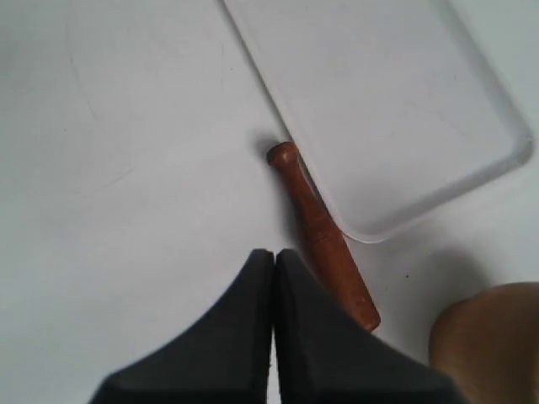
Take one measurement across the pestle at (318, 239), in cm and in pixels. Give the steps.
Actual size ≈ 3.0 cm
Endpoints: (302, 247), (340, 230)
Size in pixels = sqrt((340 - 302)^2 + (247 - 230)^2) = 42 px
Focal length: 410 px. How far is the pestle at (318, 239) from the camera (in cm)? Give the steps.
Distance from the camera = focal length * actual size / size in pixels = 410 * 3.0 / 42 = 29.3 cm
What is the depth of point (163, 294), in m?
0.299
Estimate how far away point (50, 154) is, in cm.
31.1
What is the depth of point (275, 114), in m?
0.342
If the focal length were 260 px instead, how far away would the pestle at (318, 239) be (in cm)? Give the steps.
Distance from the camera = focal length * actual size / size in pixels = 260 * 3.0 / 42 = 18.6 cm
